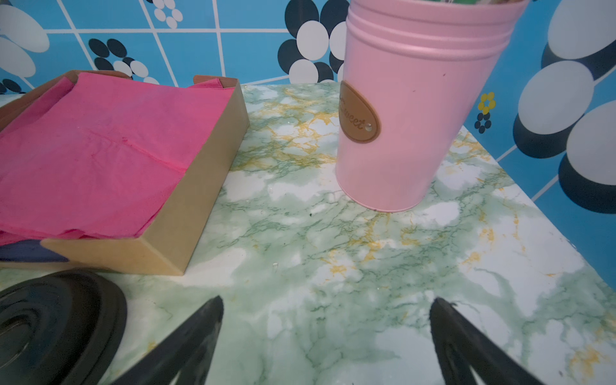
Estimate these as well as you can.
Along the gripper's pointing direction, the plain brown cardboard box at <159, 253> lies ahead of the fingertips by 5 cm.
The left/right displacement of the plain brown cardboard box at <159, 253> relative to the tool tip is 11 cm left.
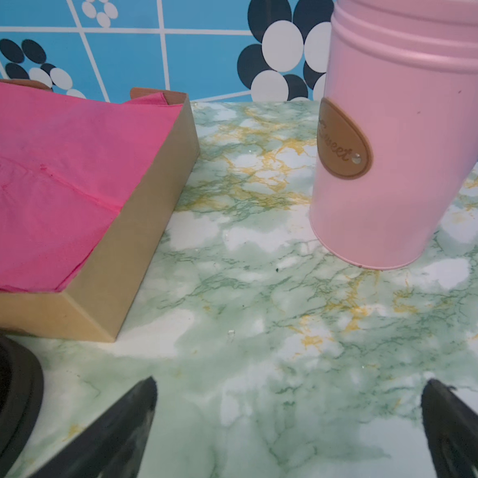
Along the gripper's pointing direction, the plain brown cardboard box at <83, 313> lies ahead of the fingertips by 5 cm.
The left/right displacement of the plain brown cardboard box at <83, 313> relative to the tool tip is 11 cm left.
